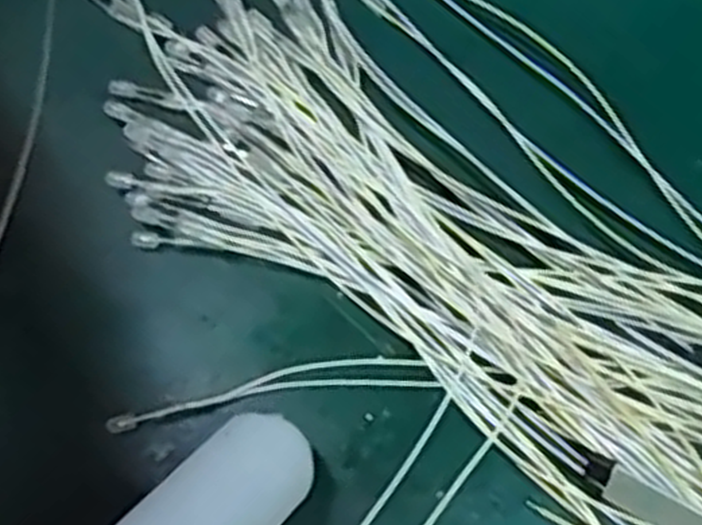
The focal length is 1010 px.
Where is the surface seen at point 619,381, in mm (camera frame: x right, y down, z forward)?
(52, 23, 192)

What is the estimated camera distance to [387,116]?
0.715 ft

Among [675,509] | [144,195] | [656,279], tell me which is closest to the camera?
[675,509]

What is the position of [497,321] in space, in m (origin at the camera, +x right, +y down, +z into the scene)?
(0.029, 0.011, 0.195)

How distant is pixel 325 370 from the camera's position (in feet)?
0.659

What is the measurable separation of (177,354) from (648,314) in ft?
0.314

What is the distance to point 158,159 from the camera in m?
0.220

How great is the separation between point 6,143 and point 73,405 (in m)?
0.097

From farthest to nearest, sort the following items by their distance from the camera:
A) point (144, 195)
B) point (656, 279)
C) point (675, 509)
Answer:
point (144, 195) → point (656, 279) → point (675, 509)

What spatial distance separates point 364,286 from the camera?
0.204 meters

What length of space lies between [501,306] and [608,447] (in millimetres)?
34

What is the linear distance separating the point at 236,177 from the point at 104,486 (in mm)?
69

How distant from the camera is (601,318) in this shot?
0.654 ft

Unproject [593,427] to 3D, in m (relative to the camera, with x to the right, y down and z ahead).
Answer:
(0.045, 0.031, 0.183)

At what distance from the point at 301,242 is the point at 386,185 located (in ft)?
0.070

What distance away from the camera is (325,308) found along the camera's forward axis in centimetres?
20.8

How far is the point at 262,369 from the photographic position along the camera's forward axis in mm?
202

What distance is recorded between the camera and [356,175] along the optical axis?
0.214 m

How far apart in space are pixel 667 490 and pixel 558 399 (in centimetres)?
2.6

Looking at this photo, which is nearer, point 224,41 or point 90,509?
point 90,509

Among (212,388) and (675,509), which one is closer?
(675,509)

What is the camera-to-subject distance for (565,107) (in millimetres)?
224

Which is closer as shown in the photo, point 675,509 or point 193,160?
point 675,509
